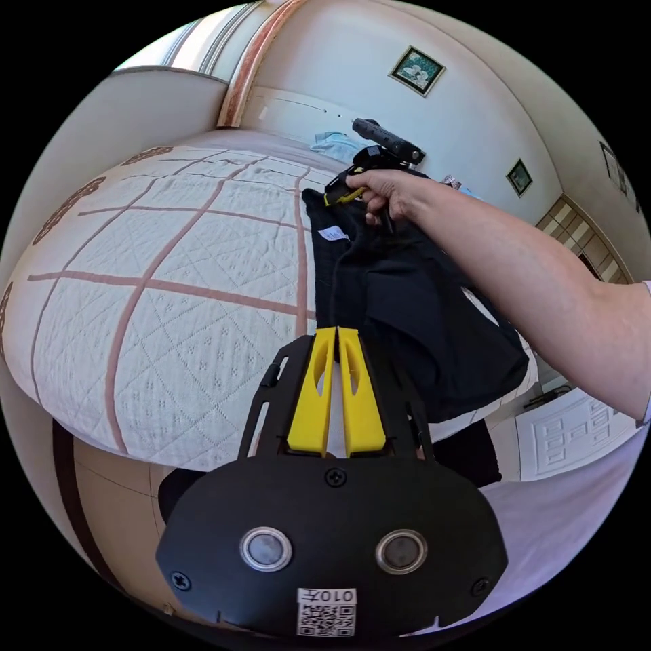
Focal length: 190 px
Input: Estimate the real-world distance between point x=204, y=218 and point x=184, y=222. No need to be exact.
Output: 0.04 metres
Input: what depth is point x=280, y=233 at
No need to be exact.
Output: 0.32 metres
Input: From the viewpoint of this shot, is point x=184, y=222 under 0.1 metres away? Return a boolean.
Output: false
Input: Which is further into the scene, point x=291, y=331 or point x=467, y=388?
Output: point x=467, y=388
Input: Is point x=204, y=218 or point x=188, y=466 the nearer one?
Output: point x=188, y=466
Input: Where along the depth axis is point x=465, y=416, counting from the camera? No need to be exact.
Output: 0.34 metres
Input: Tell me how far it is between point x=280, y=233 and point x=467, y=388. No need to be exact.
Output: 0.45 metres
